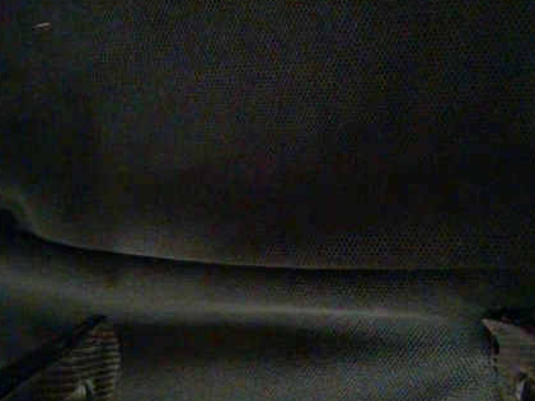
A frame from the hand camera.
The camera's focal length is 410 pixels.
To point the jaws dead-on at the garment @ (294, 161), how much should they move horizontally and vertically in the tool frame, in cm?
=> right by 0.0; up by 3.6
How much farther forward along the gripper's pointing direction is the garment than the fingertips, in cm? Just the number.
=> 2.0
